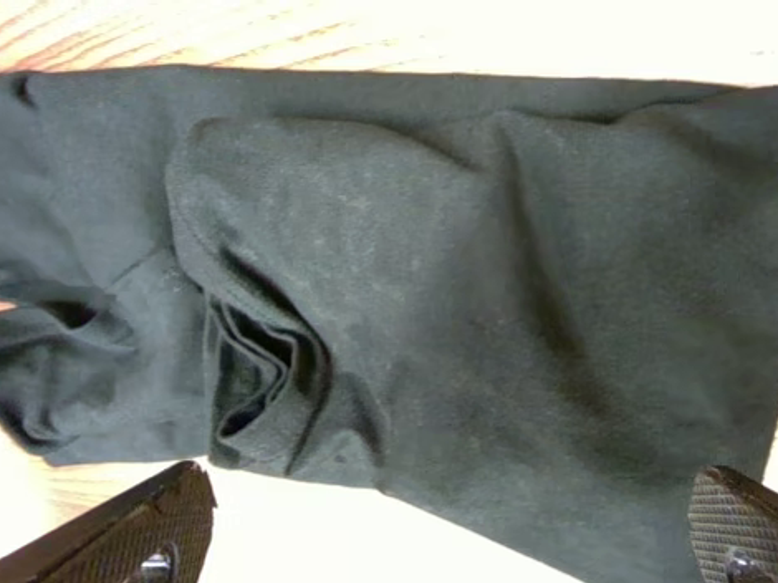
Prompt: How far forward is the dark cloth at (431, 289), measured from the fingertips along where the gripper points?
Response: around 0.105 meters

Prompt: The gripper needs to line up with the dark cloth; what side-to-side move does that take?
Response: left 0.007 meters

